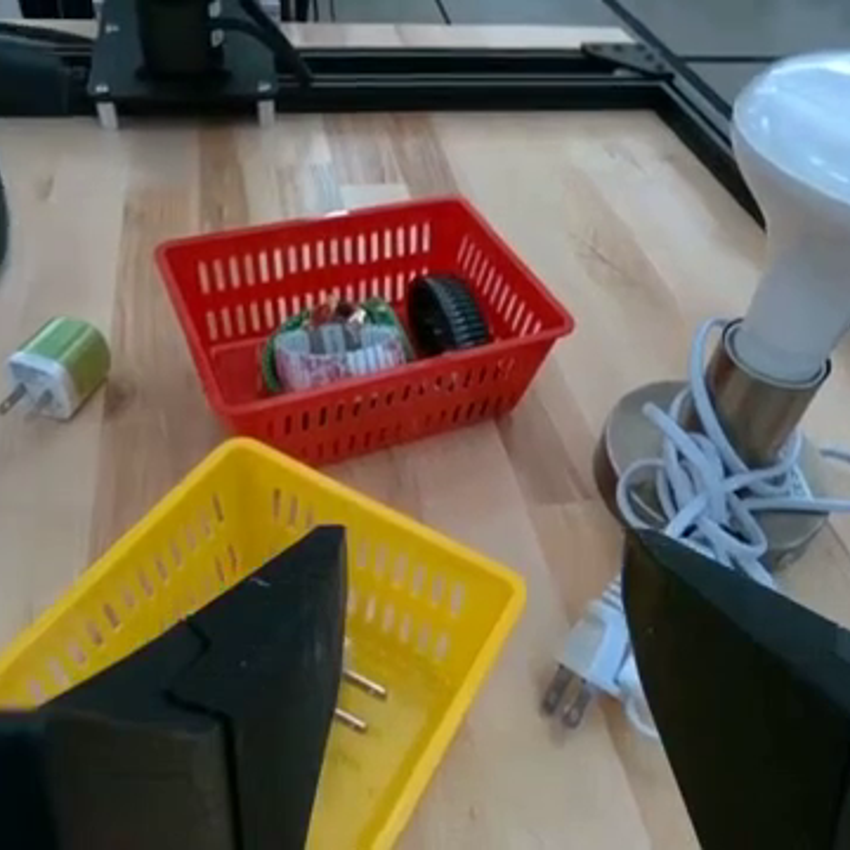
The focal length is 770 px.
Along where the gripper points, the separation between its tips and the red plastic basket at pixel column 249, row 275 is 27 cm.
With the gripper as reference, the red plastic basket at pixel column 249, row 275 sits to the left.
